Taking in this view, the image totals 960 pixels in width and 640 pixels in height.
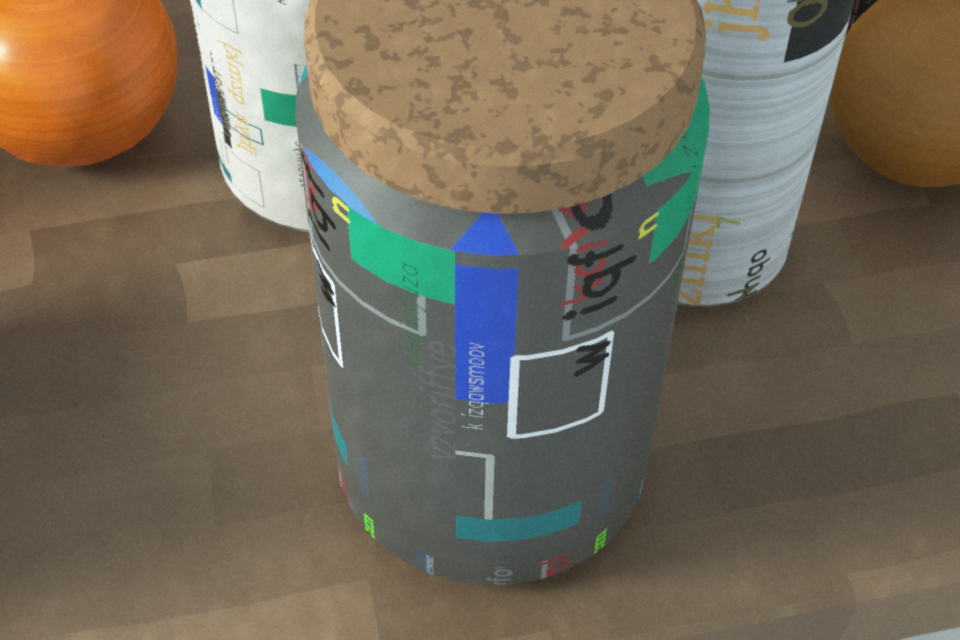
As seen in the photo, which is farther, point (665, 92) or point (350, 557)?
point (350, 557)

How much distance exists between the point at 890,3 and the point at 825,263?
0.072 metres

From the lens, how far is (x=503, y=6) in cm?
25.5

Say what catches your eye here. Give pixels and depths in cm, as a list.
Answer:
- jar (498, 263): 24.7 cm

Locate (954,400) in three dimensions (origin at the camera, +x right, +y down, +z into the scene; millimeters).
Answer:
(122, 21, 376)

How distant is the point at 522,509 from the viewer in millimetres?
310

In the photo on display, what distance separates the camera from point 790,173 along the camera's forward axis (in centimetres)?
35.8

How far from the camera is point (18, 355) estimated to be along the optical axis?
1.253 feet

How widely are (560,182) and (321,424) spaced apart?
0.491 ft

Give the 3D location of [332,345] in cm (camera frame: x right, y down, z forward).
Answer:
(-3.0, 0.5, 29.8)

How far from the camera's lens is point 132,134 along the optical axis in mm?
406

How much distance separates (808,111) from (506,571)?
0.128 m

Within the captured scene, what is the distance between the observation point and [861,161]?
43.0 centimetres

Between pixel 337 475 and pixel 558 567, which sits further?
pixel 337 475

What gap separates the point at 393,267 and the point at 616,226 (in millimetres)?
40

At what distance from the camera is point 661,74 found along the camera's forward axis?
0.803 ft

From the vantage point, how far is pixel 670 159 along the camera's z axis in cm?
25.5

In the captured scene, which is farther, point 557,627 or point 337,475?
point 337,475
